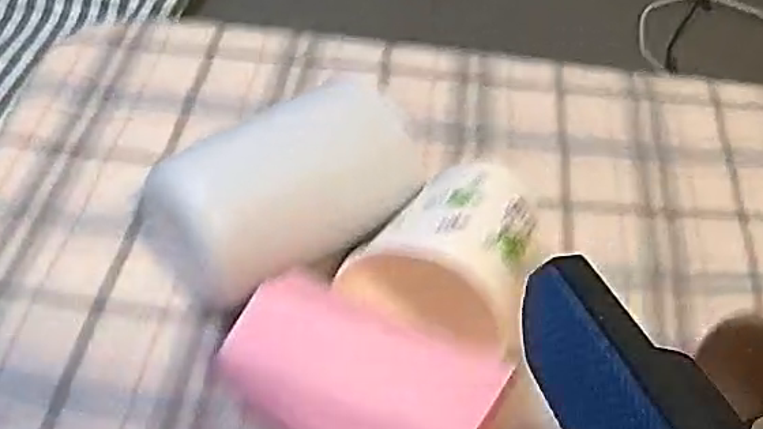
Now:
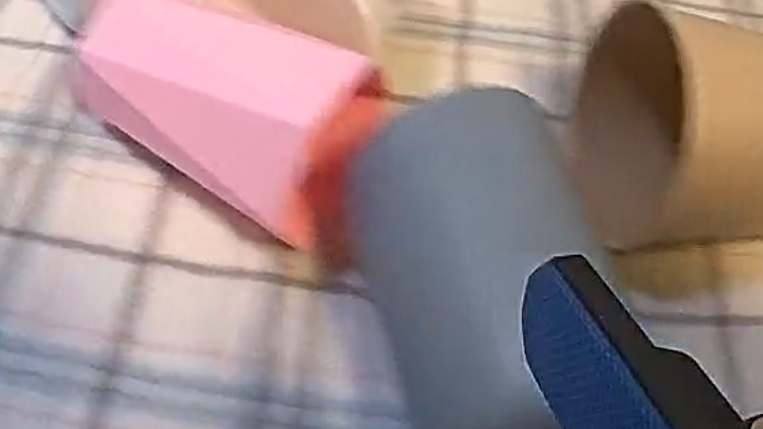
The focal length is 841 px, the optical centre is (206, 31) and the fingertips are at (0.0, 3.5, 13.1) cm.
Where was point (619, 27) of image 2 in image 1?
[731, 335]
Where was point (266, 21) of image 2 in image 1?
[404, 318]
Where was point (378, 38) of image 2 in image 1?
[507, 326]
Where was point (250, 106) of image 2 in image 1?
[404, 425]
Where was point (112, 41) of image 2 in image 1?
[261, 349]
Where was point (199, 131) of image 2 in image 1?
out of view
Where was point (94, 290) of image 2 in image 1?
out of view
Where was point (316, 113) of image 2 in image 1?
out of view
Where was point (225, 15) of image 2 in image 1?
[368, 320]
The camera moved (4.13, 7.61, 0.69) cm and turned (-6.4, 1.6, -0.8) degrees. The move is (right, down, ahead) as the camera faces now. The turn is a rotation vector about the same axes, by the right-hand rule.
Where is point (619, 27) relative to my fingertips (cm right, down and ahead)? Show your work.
In image 1: (731, 335)
Lens distortion: too large to triangulate
Estimated depth ≈ 28.1 cm
Right of the camera ≈ 15.1 cm
Down from the camera ≈ -0.1 cm
Offset = (right, down, depth) − fingertips = (15.1, -0.1, 28.1) − (0.0, 3.5, 13.1) = (15.1, -3.6, 15.0) cm
Between the fingers? no
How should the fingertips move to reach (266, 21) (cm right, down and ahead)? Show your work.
In image 1: (404, 318)
Lens distortion: too large to triangulate
Estimated depth ≈ 28.0 cm
Right of the camera = (x − centre x) × depth / focal length = (266 − 206) × 28.0 / 841 = 2.0 cm
Down from the camera = (y − centre y) × depth / focal length = (21 − 31) × 28.0 / 841 = -0.3 cm
Offset = (right, down, depth) − fingertips = (2.0, -0.3, 28.0) − (0.0, 3.5, 13.1) = (2.0, -3.8, 14.9) cm
Between the fingers? no
